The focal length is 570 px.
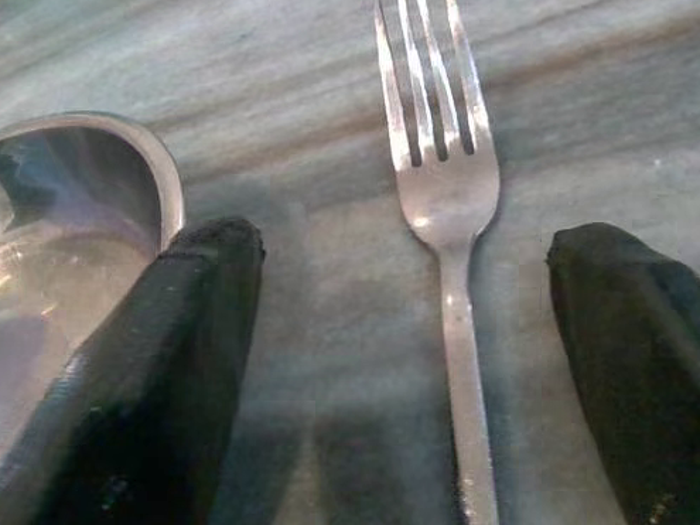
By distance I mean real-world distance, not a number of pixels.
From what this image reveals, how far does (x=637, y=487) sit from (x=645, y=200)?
0.050m

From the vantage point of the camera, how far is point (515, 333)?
94mm

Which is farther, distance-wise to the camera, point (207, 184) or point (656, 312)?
point (207, 184)

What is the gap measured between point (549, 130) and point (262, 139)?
2.95 inches

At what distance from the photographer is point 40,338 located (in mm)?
137

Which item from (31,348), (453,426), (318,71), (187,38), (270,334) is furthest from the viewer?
(187,38)

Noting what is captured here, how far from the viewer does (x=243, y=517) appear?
0.093 meters

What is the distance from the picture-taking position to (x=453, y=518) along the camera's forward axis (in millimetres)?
81

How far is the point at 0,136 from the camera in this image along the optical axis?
0.145 meters

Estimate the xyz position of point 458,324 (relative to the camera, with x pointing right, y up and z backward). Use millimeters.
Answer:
(19, -11, -99)

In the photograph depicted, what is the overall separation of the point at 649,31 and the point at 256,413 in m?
0.117

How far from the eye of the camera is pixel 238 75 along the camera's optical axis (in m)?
0.182

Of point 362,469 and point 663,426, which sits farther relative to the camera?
point 362,469

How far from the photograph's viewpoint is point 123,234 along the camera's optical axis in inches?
5.60

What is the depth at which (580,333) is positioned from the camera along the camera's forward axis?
3.45 inches

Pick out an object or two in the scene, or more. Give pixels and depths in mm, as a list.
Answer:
- silver four-tined fork (444,201): 115 mm

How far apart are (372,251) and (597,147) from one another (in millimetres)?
49

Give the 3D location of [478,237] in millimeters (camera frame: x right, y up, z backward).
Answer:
(24, 5, -108)
